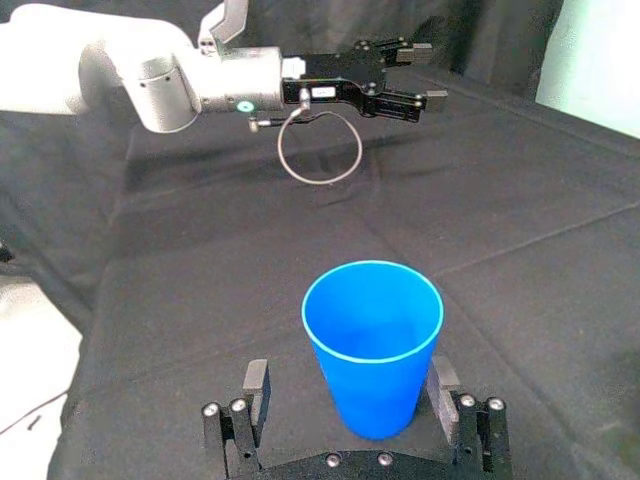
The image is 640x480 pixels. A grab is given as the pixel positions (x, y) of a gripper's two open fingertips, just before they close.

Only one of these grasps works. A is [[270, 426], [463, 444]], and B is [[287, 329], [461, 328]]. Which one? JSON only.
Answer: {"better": "B", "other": "slips"}

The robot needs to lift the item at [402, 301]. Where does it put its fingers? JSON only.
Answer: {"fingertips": [[289, 347], [460, 344]]}

